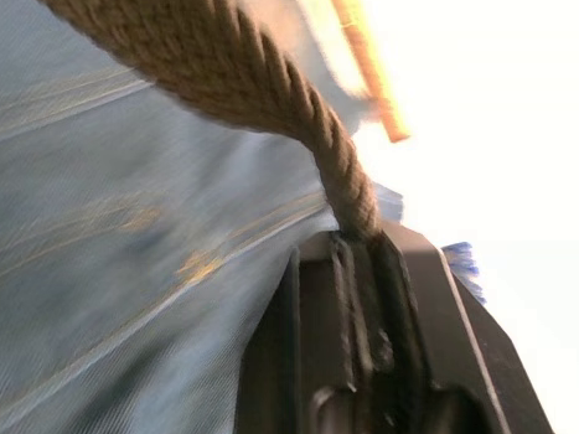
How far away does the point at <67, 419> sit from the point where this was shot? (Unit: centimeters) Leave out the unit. 14
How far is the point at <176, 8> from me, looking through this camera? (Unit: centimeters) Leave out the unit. 8
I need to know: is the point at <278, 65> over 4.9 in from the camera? Nope.
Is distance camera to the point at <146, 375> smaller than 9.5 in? Yep.
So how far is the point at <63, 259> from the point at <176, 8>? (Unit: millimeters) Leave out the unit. 104
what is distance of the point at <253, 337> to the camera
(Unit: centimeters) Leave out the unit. 7
